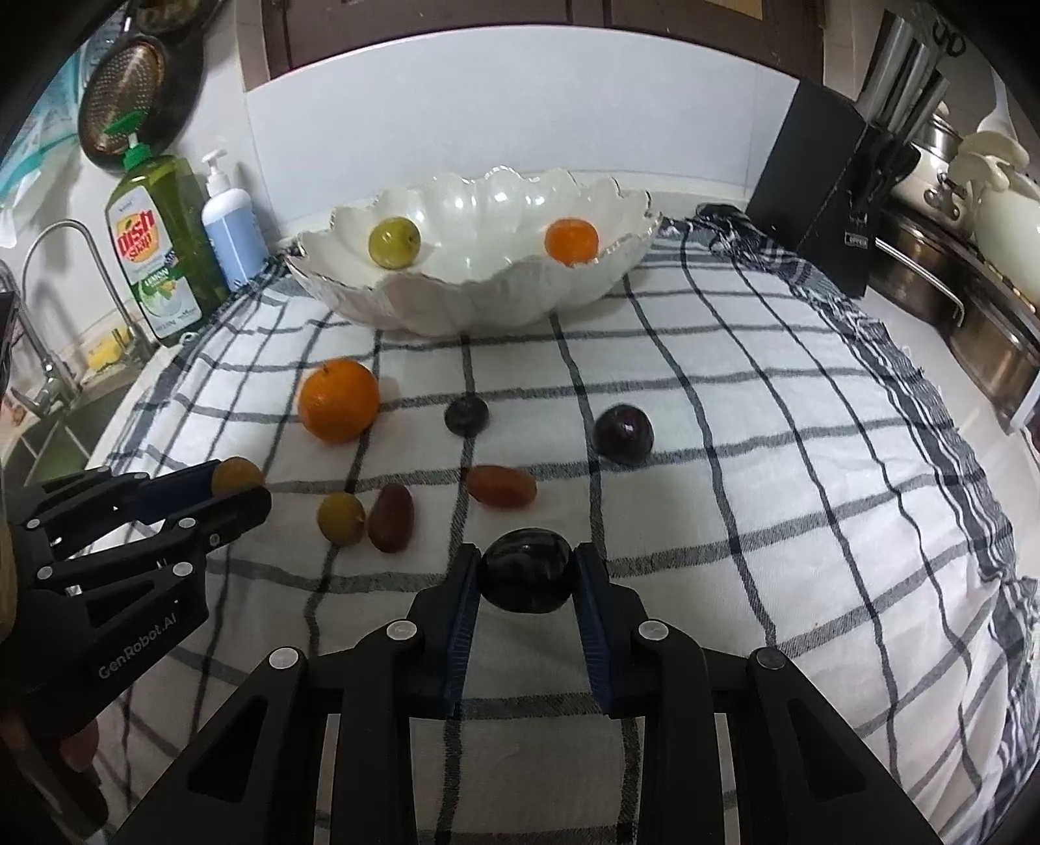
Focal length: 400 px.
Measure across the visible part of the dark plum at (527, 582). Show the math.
Real size ≈ 2.5 cm
Edge pixels: (527, 528), (527, 613)
Apparent size = 613 - 528 = 85 px
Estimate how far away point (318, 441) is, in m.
0.206
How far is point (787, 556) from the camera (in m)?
0.146
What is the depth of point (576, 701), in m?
0.119
